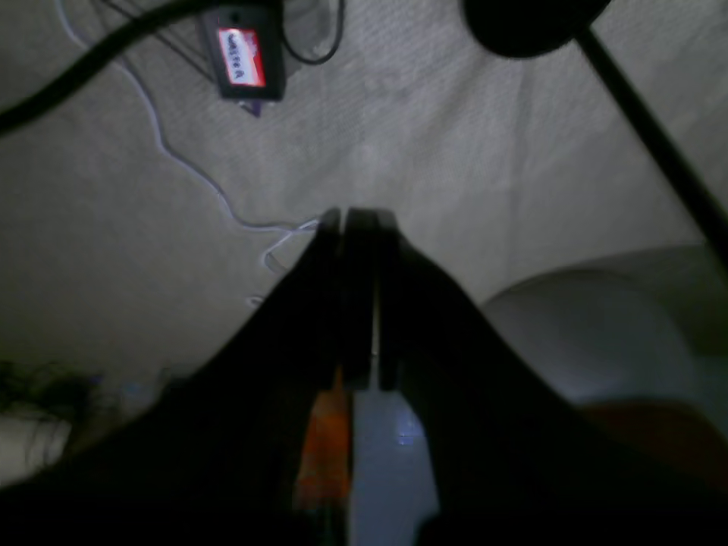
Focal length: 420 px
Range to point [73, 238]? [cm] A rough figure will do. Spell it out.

Eighty-one centimetres.

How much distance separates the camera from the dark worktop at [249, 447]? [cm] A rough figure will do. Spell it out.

Can't see any dark worktop.

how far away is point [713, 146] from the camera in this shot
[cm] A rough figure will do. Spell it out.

Sixty-two centimetres.

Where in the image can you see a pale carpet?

[487, 151]

